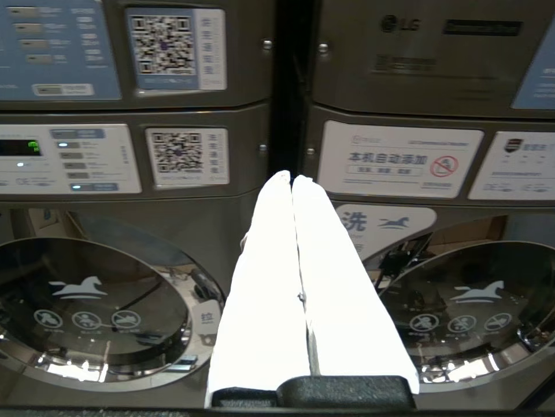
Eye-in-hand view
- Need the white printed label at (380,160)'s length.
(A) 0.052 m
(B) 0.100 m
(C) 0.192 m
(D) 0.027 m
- (C) 0.192 m
